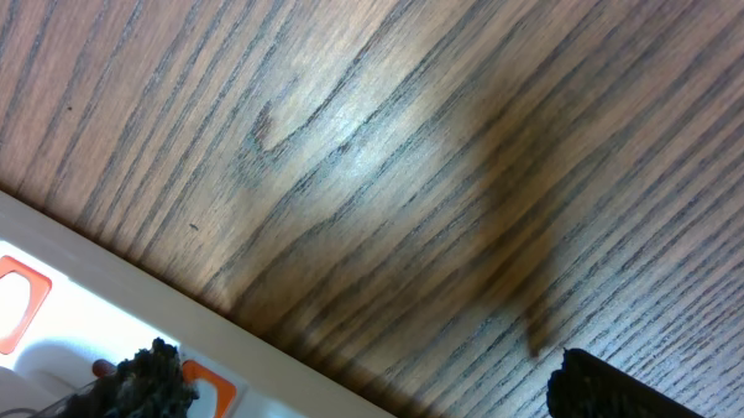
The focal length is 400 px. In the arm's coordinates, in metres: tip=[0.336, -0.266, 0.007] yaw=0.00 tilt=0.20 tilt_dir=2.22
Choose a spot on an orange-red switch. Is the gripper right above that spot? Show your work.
Orange-red switch: at (214, 390)
Where the gripper would land: (385, 325)
Error right in the picture ≈ -0.041 m
Error up in the picture ≈ -0.010 m
Picture right, in the arm's axes = (cos(yaw), sin(yaw)) = (cos(0.00), sin(0.00)) = (1.000, 0.000)
Picture up, in the arm's axes = (-sin(yaw), cos(yaw)) = (0.000, 1.000)
Move = error right * picture right + error up * picture up = -0.041 * (1.000, 0.000) + (-0.010) * (0.000, 1.000) = (-0.041, -0.010) m
New position = tip + move = (0.336, -0.266) + (-0.041, -0.010) = (0.295, -0.276) m
Length of the move = sqrt((-0.041)^2 + (-0.010)^2) = 0.042 m
Lined up (within 0.02 m)? 0.042 >= 0.02, so no
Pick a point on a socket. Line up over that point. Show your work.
Socket: at (72, 280)
Where the gripper would land: (385, 325)
Error right in the picture ≈ -0.080 m
Error up in the picture ≈ 0.016 m
Picture right, in the arm's axes = (cos(yaw), sin(yaw)) = (cos(0.00), sin(0.00)) = (1.000, 0.000)
Picture up, in the arm's axes = (-sin(yaw), cos(yaw)) = (0.000, 1.000)
Move = error right * picture right + error up * picture up = -0.080 * (1.000, 0.000) + 0.016 * (0.000, 1.000) = (-0.080, 0.016) m
New position = tip + move = (0.336, -0.266) + (-0.080, 0.016) = (0.256, -0.250) m
Length of the move = sqrt((-0.080)^2 + 0.016^2) = 0.082 m
Lined up already (within 0.02 m)? 0.082 >= 0.02, so no
